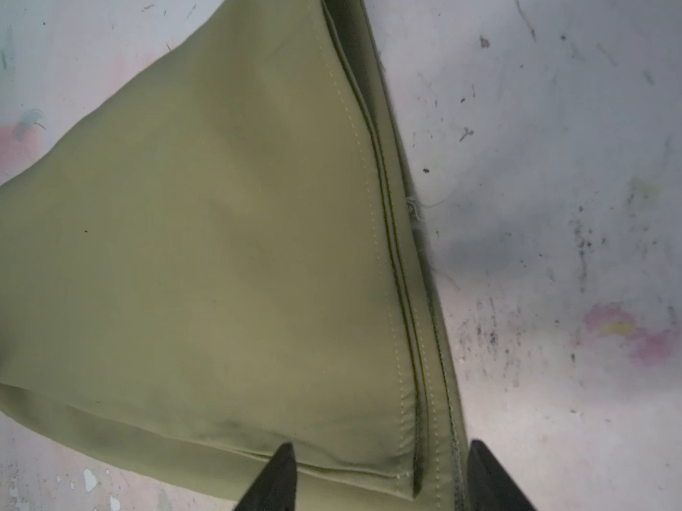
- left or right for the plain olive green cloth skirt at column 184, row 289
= left
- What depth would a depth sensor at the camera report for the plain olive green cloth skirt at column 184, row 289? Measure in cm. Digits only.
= 18.4
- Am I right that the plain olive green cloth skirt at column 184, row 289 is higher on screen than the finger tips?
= yes
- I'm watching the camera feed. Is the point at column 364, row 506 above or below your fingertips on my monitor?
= below
